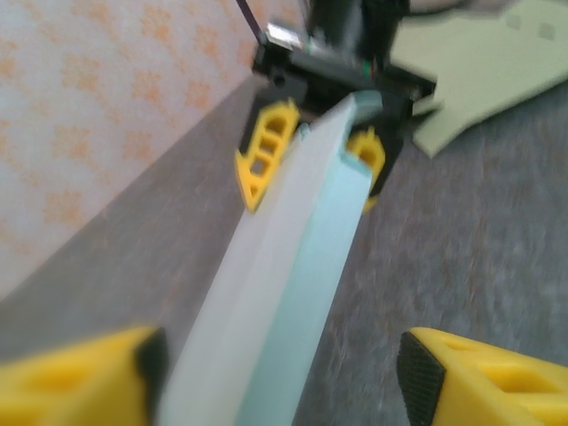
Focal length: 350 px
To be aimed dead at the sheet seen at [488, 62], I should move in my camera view up.
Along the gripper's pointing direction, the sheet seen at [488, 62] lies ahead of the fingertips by 34.0 centimeters.
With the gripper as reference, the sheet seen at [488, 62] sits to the right.
